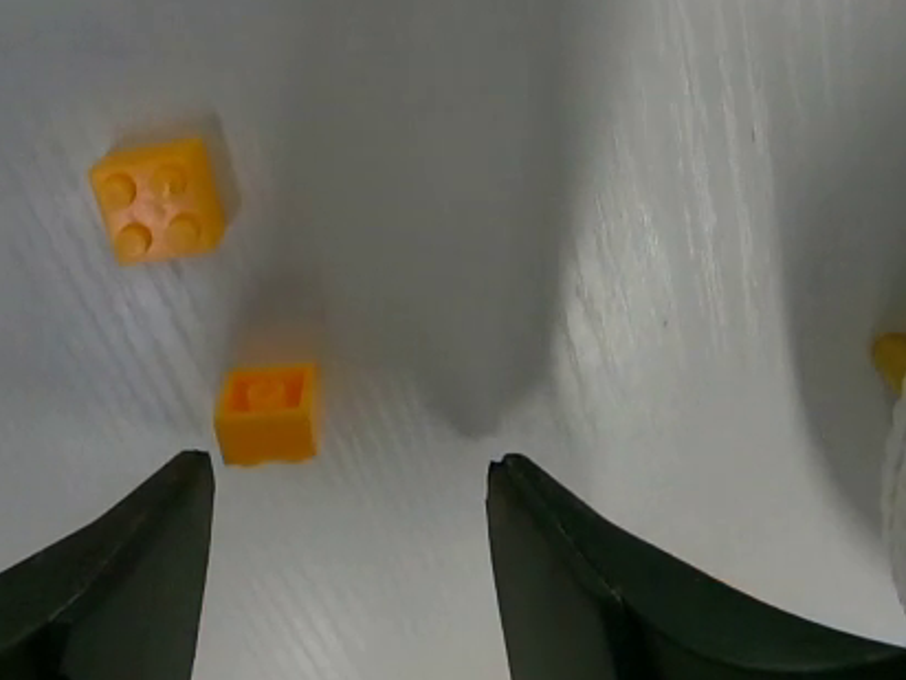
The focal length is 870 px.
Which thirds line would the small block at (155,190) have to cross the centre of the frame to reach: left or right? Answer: right
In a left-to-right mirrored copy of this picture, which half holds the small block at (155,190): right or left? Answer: right
